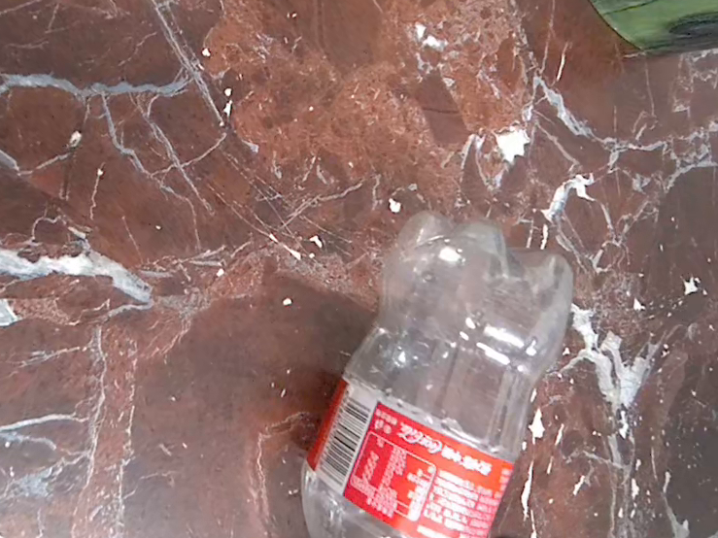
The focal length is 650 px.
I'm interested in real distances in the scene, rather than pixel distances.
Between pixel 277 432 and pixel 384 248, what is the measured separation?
0.274ft

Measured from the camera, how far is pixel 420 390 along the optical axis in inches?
8.83

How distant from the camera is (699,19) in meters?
0.354

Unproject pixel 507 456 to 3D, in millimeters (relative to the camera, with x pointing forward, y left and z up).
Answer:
(236, -44, -55)

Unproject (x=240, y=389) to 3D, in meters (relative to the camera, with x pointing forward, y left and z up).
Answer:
(0.239, 0.044, -0.041)

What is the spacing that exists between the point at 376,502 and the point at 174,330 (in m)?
0.083

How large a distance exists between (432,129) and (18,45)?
0.179 metres

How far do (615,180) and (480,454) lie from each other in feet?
0.674

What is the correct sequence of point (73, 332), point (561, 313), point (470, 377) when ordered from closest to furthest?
1. point (73, 332)
2. point (470, 377)
3. point (561, 313)

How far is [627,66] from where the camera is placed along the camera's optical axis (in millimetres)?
391

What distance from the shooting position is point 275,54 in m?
0.246

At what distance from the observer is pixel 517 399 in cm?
23.4

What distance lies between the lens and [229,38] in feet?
0.763

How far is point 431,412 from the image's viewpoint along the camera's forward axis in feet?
0.731

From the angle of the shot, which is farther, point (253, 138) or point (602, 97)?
point (602, 97)

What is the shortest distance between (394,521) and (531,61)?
0.713ft

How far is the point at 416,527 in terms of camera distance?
223 mm

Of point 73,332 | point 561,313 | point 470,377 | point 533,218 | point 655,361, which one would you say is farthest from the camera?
point 655,361

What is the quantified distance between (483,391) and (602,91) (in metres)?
0.213

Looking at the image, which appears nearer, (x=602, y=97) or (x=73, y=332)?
(x=73, y=332)

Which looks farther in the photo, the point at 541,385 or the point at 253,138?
the point at 541,385

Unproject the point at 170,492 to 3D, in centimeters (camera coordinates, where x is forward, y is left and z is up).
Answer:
(22.2, 6.5, -7.2)

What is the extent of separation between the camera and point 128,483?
21.2 centimetres
